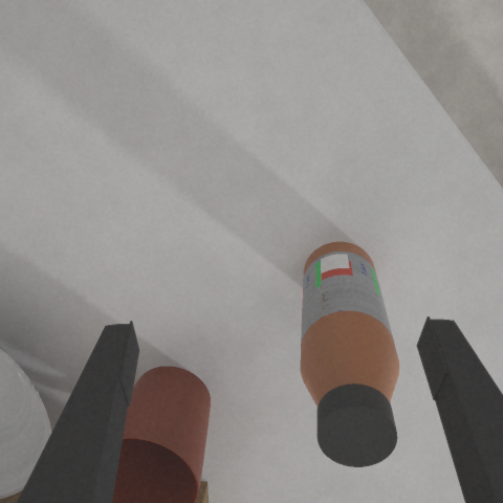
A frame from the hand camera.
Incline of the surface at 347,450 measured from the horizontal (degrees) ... 0
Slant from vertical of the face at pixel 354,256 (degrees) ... 1
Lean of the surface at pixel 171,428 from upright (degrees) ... 4
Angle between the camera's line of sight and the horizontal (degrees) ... 65
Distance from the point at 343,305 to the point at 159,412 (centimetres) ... 14.3
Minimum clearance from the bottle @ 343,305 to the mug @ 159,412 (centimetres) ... 9.8
